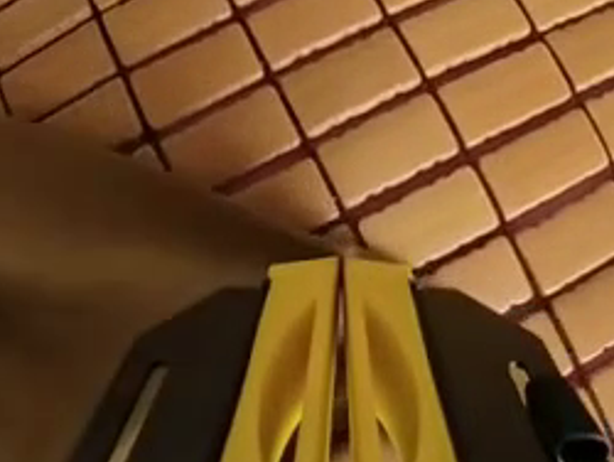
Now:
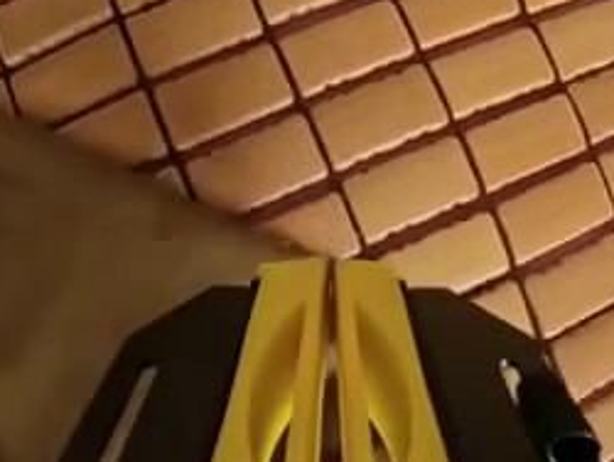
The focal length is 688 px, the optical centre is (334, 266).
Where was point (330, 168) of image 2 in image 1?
[302, 134]
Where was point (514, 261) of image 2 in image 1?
[503, 216]
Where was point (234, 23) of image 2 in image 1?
[204, 8]
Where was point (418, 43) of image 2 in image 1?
[386, 8]
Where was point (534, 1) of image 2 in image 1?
out of view
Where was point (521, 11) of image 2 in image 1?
out of view
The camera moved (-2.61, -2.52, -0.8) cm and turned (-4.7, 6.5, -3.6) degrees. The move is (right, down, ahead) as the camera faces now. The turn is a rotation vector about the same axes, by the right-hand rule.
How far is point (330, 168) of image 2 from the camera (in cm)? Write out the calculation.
Match in image 1: (302, 134)
Lens distortion: small
Corrected for the turn = (302, 134) rotated by (4.7, -6.5, 3.6) degrees = (232, 68)
Parallax in y = 68 - 168 = -100 px
Pixels from centre = 68 - 266 = -198 px
Depth = (focal length · move down - pixels from centre · move ahead) / parallax = (688 · (-2.52) - (-198) · (-0.8)) / (-100) = (-1733.76 - 158.4) / (-100) = -1892.16 / (-100) = 18.9 cm
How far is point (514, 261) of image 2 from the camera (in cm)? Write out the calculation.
Match in image 1: (503, 216)
Lens distortion: small
Corrected for the turn = (503, 216) rotated by (4.7, -6.5, 3.6) degrees = (428, 169)
Parallax in y = 169 - 261 = -92 px
Pixels from centre = 169 - 266 = -97 px
Depth = (focal length · move down - pixels from centre · move ahead) / parallax = (688 · (-2.52) - (-97) · (-0.8)) / (-92) = (-1733.76 - 77.6) / (-92) = -1811.36 / (-92) = 19.7 cm
